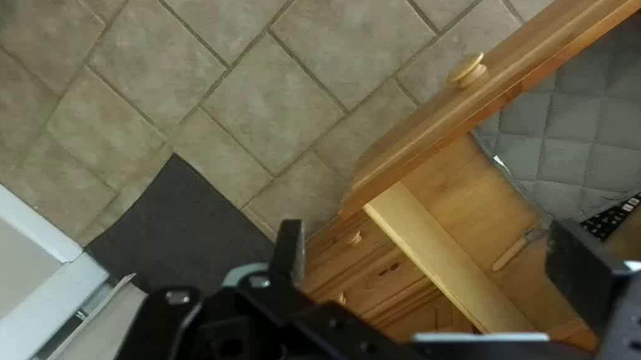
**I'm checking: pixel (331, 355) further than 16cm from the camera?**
Nope

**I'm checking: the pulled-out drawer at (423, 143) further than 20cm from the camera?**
Yep

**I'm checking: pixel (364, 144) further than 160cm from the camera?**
Nope

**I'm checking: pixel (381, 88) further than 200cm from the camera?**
Nope

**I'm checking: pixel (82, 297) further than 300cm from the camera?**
Nope

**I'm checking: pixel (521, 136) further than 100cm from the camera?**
Nope

